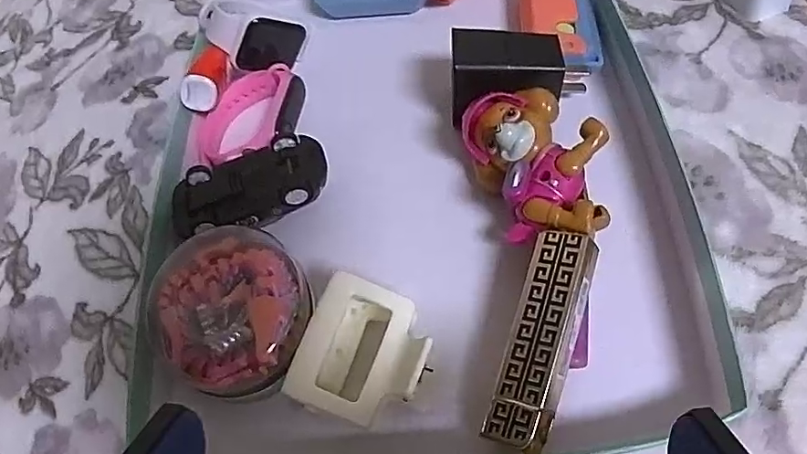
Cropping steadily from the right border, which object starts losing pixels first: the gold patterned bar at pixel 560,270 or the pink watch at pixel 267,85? the gold patterned bar
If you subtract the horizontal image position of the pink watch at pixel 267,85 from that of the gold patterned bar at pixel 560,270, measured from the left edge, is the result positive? yes
